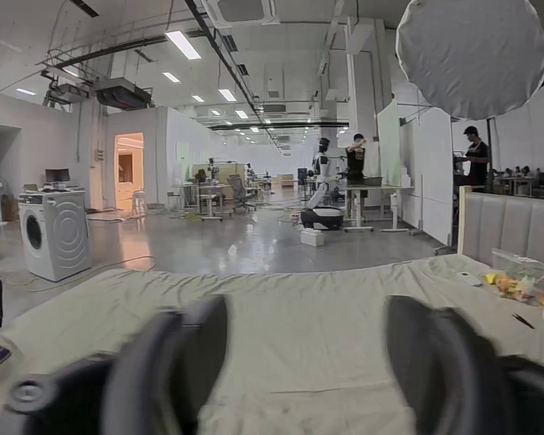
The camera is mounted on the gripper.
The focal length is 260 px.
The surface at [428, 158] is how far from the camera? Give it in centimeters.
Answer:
304.8
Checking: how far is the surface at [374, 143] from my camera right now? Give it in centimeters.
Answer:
562.0
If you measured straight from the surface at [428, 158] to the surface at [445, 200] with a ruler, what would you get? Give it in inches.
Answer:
29.3
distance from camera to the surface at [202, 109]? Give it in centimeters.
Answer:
739.4
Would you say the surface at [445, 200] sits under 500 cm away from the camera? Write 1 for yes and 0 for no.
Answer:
1
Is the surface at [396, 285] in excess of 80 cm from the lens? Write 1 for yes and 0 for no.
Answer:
1
